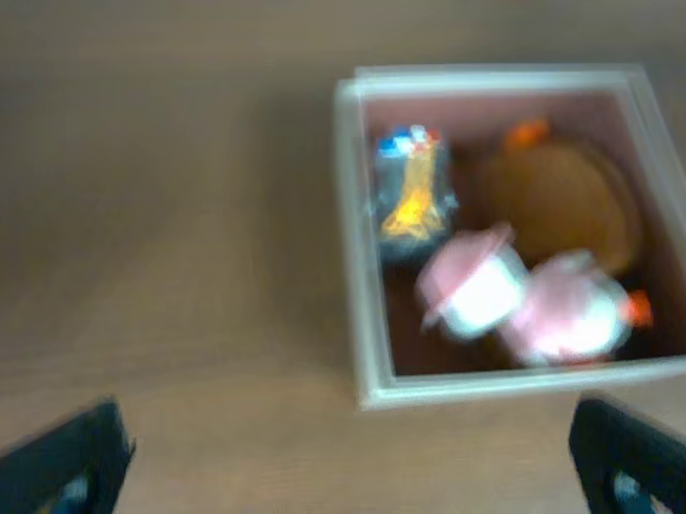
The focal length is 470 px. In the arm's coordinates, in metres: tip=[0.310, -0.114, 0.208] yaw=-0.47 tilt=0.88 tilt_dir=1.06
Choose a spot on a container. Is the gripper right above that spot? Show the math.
Container: at (472, 100)
Going straight down, the gripper lands at: (333, 450)
Error right in the picture ≈ 0.085 m
Error up in the picture ≈ 0.215 m
Picture right, in the arm's axes = (cos(yaw), sin(yaw)) = (cos(-0.47), sin(-0.47)) = (0.892, -0.453)
Picture up, in the arm's axes = (-sin(yaw), cos(yaw)) = (0.453, 0.892)
Move = error right × picture right + error up × picture up = 0.085 × (0.892, -0.453) + 0.215 × (0.453, 0.892) = (0.173, 0.153) m
New position = tip + move = (0.310, -0.114) + (0.173, 0.153) = (0.483, 0.039) m
Distance to move = √(0.173² + 0.153²) = 0.231 m
Lined up (within 0.02 m)? 0.231 ≥ 0.02, so no
